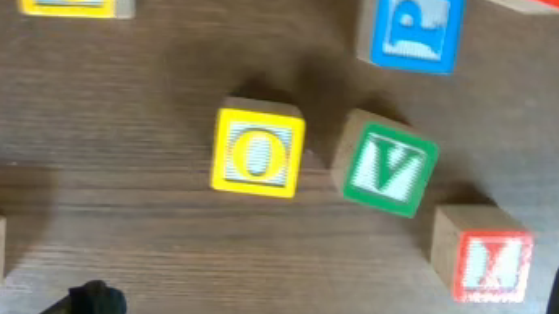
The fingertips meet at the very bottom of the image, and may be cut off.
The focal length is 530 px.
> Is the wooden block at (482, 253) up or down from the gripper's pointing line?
Down
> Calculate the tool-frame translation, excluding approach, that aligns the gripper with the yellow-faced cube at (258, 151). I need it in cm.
Left: 2.1 cm / down: 2.1 cm
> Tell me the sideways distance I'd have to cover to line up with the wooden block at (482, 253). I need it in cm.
Right: 6.5 cm
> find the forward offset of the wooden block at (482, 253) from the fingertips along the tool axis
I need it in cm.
About 9.2 cm
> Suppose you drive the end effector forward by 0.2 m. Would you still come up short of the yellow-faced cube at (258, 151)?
No
